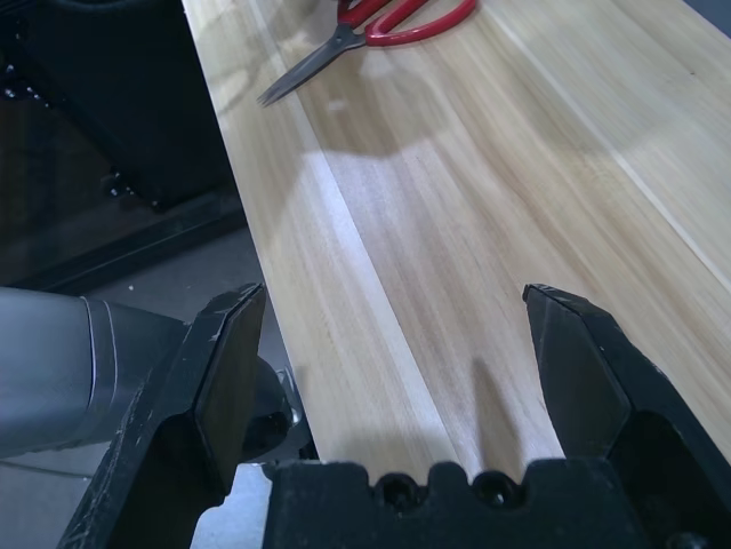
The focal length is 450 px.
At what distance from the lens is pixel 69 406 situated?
26.4 cm

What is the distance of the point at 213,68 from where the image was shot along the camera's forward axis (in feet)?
1.005

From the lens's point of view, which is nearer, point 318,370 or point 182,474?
point 182,474

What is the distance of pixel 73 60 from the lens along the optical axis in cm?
67.8

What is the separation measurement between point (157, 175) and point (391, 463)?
906 millimetres

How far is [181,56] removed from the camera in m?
0.740

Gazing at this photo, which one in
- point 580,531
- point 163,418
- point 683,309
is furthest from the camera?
point 683,309

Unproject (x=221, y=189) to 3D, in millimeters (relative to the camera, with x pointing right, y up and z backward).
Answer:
(-320, 191, -1024)

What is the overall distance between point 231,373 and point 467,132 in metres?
0.202

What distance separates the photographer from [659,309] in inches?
7.44

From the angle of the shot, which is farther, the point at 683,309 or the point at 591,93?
the point at 591,93

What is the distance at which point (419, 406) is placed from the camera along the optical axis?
0.610ft

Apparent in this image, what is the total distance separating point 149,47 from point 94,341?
0.611 meters

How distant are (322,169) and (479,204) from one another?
0.088 metres

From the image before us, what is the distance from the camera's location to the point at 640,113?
0.779 feet

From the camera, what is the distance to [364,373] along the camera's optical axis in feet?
0.642

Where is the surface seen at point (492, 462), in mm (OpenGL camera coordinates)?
(50, -73, -172)

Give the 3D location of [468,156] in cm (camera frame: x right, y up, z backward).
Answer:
(5.8, 6.3, -24.2)

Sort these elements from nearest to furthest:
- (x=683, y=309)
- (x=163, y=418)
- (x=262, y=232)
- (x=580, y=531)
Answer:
1. (x=580, y=531)
2. (x=163, y=418)
3. (x=683, y=309)
4. (x=262, y=232)

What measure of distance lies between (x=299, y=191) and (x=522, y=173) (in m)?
0.118

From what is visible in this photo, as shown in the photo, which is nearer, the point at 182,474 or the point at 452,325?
the point at 182,474

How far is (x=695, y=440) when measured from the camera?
0.069 meters

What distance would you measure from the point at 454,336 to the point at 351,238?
0.071 metres
